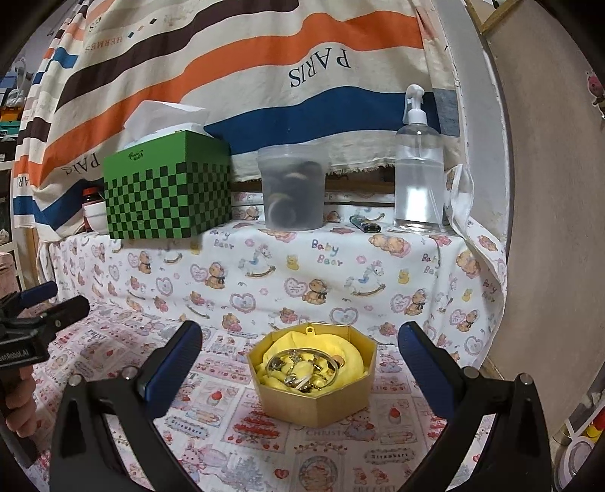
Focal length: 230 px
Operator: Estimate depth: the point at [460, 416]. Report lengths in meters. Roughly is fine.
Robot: About 0.04 meters
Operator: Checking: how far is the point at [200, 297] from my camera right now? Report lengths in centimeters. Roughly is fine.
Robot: About 30 centimeters
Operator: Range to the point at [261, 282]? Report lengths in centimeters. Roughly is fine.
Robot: About 29 centimeters
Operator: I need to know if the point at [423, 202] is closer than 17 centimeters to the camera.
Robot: No
